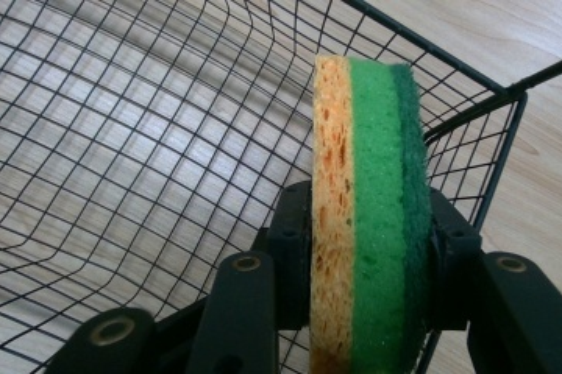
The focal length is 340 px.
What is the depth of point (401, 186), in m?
0.074
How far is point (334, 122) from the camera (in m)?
0.078
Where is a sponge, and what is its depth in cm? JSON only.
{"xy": [372, 208], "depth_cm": 7.2}
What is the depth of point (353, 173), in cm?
7.4
